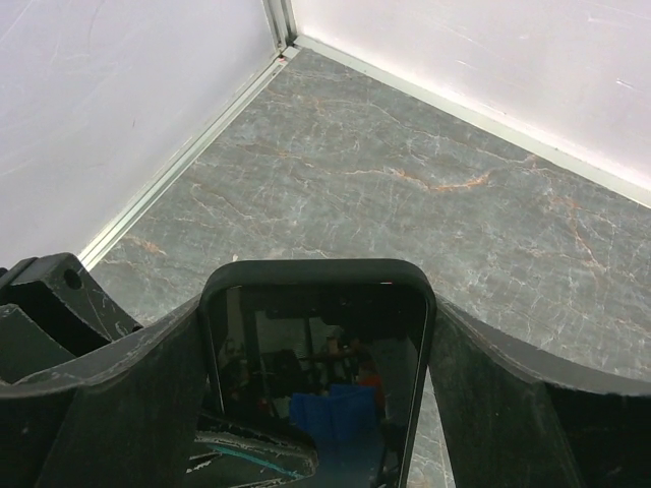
Question: Give me the range from the camera to the dark-cased handset at (315, 366). Tell me briefly.
Answer: Somewhere near 139 millimetres.

Question: Give the depth of point (141, 26) relative to the camera. Tell me briefly.
Answer: Point (141, 26) sits about 474 millimetres away.

Question: Let me know whether point (372, 242) is farther from the camera than 1000 millimetres.
Answer: Nope.

Question: Depth-wise, point (505, 235) or point (20, 392): which comes first? Tell me briefly.
Answer: The nearer one is point (20, 392).

Question: Tell me if point (330, 16) is beyond 700 millimetres from the camera.
Answer: Nope.

